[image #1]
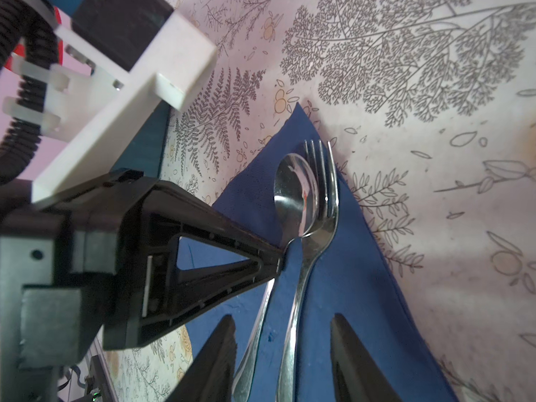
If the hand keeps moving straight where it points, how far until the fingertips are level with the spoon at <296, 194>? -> Approximately 6 cm.
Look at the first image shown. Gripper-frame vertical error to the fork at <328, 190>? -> 3 cm up.
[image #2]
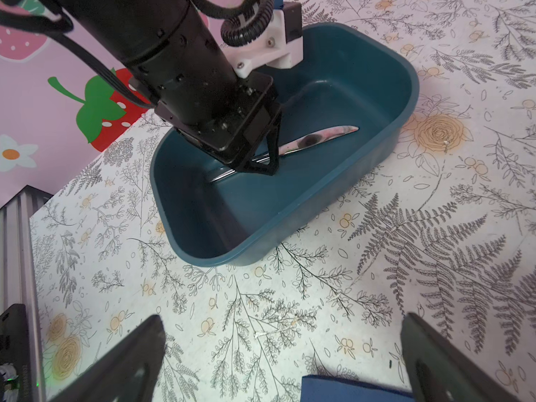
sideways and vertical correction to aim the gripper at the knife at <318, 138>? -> 4 cm to the right, 1 cm up.
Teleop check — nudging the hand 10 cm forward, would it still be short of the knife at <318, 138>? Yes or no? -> Yes.
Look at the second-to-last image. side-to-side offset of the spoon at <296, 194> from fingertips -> 1 cm to the right.
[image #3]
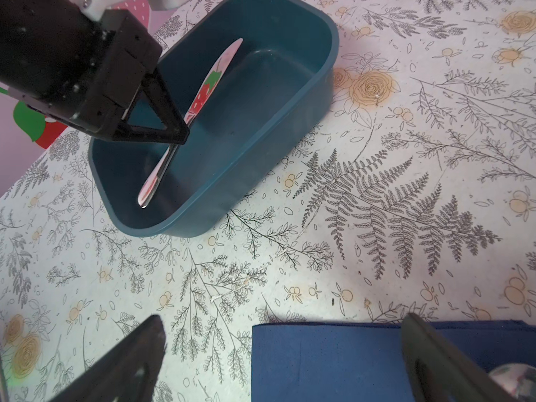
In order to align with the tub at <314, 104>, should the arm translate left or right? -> Right.
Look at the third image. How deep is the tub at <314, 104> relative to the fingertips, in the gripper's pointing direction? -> Approximately 16 cm.
